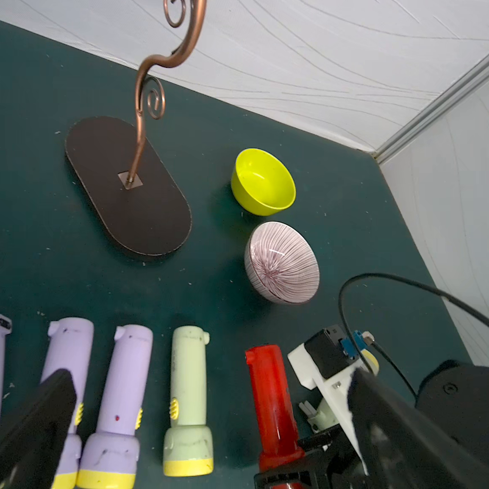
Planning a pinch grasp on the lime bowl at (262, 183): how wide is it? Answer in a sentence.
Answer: A gripper closing on the lime bowl at (262, 183) needs an opening of about 111mm.
